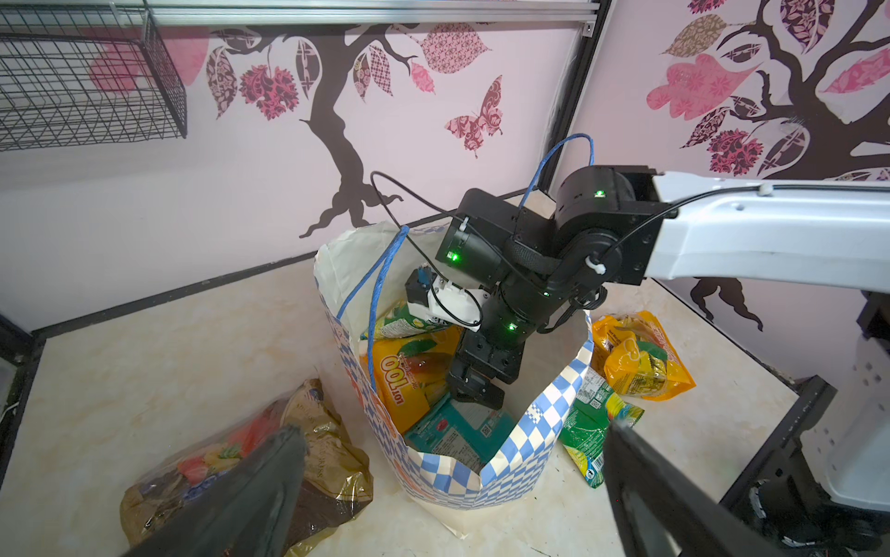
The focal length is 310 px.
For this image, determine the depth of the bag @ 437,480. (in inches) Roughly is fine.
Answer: 8 inches
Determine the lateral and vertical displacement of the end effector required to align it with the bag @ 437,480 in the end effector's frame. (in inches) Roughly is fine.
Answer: Left 0 inches and down 5 inches
